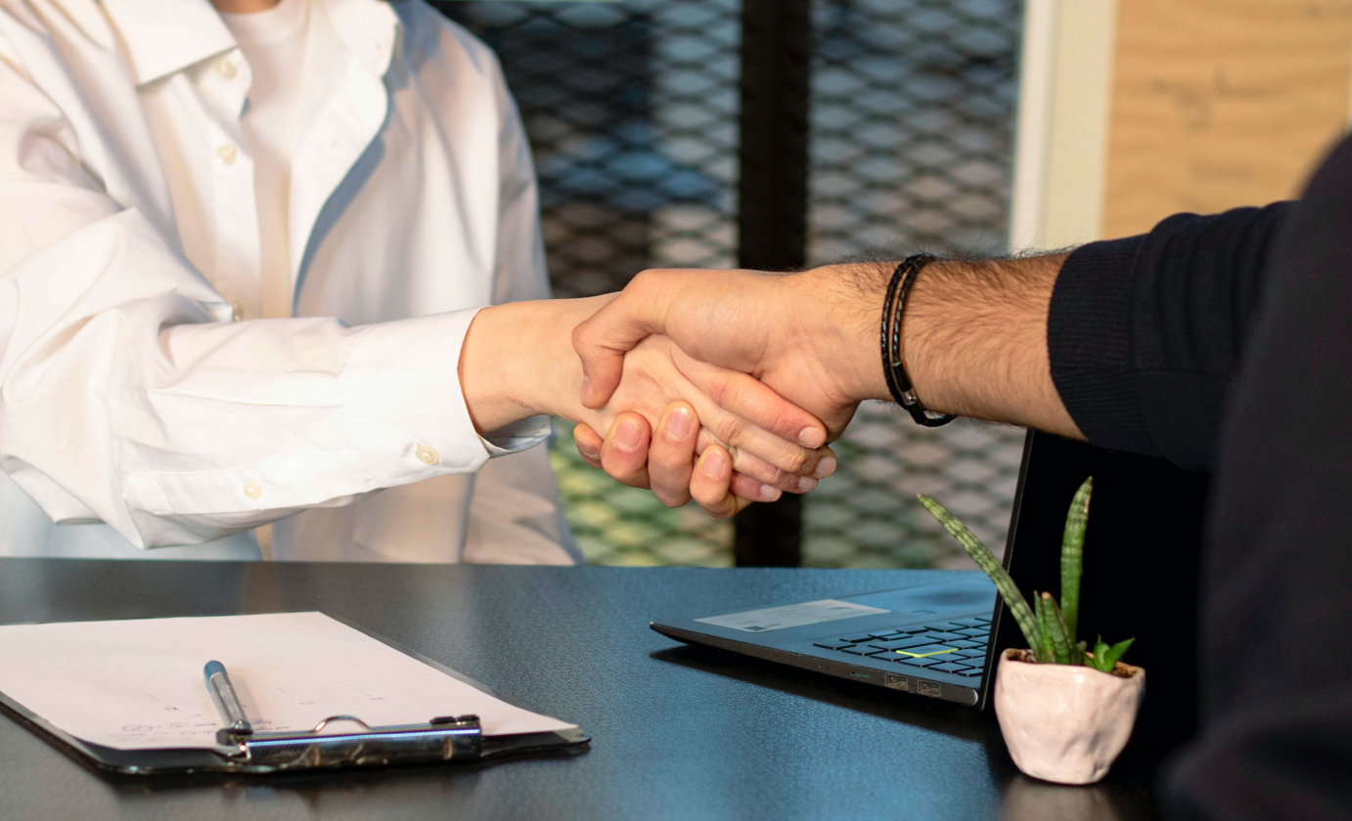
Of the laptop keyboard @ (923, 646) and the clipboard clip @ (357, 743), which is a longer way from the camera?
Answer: the laptop keyboard
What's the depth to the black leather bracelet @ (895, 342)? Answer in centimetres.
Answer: 88.6 centimetres
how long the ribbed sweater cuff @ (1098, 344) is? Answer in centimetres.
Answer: 8.3 centimetres
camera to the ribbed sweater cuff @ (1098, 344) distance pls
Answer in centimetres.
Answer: 72.4 centimetres
